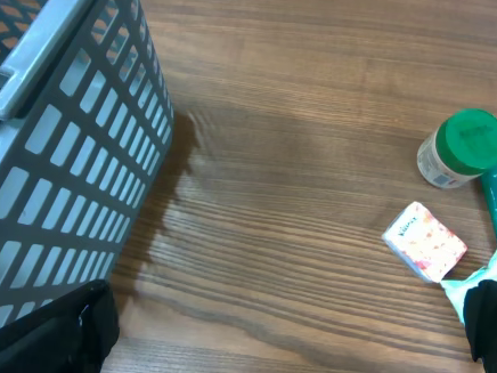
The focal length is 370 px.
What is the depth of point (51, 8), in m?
0.157
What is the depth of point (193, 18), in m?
0.501
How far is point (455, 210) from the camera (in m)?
0.435
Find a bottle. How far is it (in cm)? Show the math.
Location: (463, 148)
Opposite edges: (443, 122), (479, 175)
Size in the image = sqrt((479 - 443)^2 + (175 - 122)^2) = 64 px
Actual size: about 6.4 cm
Distance = focal length * actual size / size in the image = 370 * 6.4 / 64 = 37.0 cm
